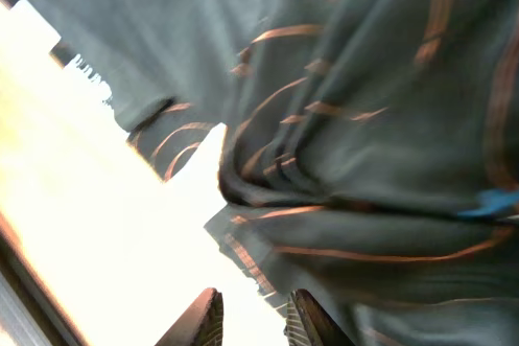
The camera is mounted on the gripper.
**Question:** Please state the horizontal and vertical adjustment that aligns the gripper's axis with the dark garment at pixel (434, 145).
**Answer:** Aligning the claw with the dark garment at pixel (434, 145) in the gripper frame takes 0.044 m to the right and 0.045 m up.

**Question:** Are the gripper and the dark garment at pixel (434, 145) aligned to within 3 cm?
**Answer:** no

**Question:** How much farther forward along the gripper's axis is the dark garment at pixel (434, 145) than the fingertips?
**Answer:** Ignoring sideways offset, the dark garment at pixel (434, 145) is ahead of the fingertips along the tool axis by 0.006 m.

